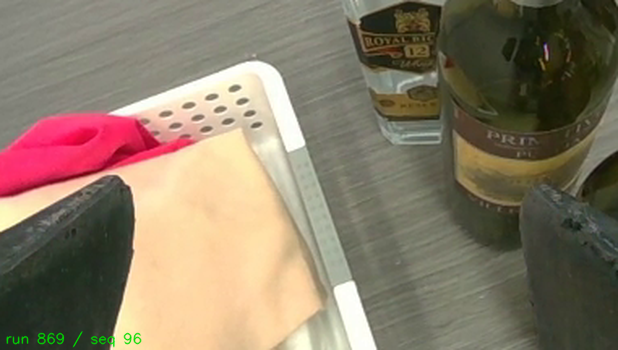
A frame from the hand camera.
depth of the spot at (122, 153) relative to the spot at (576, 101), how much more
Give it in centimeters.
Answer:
roughly 15.7 centimetres
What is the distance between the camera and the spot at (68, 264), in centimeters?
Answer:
roughly 11.8 centimetres
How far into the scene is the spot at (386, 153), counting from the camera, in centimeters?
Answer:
roughly 46.3 centimetres
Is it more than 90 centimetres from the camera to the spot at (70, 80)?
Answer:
no
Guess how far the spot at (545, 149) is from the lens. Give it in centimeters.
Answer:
roughly 28.1 centimetres
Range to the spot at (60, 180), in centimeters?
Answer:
roughly 39.6 centimetres
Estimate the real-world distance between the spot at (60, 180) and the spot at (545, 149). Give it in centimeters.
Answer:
roughly 26.1 centimetres
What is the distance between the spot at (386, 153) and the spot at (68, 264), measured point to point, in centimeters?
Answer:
roughly 35.8 centimetres
